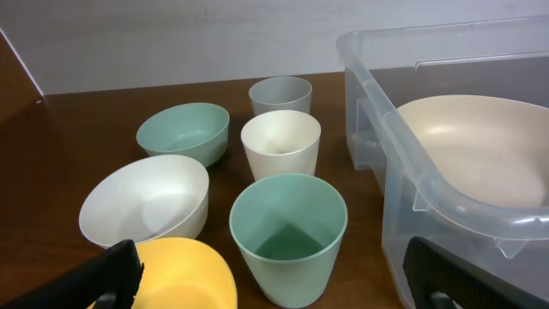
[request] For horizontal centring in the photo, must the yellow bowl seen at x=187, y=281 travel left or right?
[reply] Right.
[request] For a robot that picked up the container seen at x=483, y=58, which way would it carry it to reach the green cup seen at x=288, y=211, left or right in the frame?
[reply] Left.
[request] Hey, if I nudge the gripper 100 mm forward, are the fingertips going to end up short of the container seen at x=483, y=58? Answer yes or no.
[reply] Yes.
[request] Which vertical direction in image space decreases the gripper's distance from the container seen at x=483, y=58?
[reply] Up.
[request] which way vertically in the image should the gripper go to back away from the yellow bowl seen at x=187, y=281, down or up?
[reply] Up.
